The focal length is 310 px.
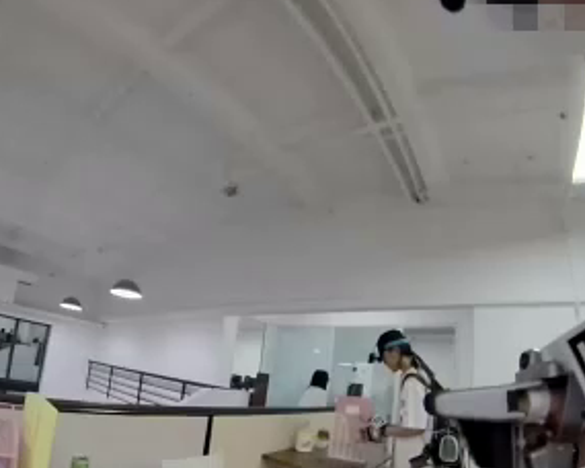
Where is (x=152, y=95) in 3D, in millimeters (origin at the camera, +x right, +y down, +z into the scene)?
(-1283, -1431, 2864)

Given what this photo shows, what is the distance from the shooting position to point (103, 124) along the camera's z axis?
3.10 m

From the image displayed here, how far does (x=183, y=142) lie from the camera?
349.2 cm

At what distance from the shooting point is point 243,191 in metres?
4.40

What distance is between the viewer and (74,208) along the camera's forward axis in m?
4.42

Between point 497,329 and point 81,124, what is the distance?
5.10m

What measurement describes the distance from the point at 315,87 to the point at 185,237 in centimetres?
370.9

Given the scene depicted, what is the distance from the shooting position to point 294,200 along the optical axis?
457.2cm

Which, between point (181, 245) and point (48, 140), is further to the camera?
point (181, 245)

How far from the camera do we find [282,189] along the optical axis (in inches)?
170.93

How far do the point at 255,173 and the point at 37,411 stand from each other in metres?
3.76

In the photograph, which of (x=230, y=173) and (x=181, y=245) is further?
(x=181, y=245)

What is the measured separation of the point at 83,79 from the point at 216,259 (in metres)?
3.38

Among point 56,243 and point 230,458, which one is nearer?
point 230,458

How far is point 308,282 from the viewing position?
13.904ft

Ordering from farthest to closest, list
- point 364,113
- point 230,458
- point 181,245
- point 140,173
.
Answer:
point 181,245, point 140,173, point 364,113, point 230,458

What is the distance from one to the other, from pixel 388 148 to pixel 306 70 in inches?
43.22

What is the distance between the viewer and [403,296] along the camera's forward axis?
359.9 centimetres

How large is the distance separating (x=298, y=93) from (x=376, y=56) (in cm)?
87.8

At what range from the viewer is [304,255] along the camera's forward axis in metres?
4.44

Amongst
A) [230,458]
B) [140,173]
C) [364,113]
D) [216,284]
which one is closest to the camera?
[230,458]

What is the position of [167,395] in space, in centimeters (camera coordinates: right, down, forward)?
(-222.4, 289.5, 475.0)

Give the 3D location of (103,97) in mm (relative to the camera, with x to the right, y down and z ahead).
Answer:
(-1796, -1498, 2786)
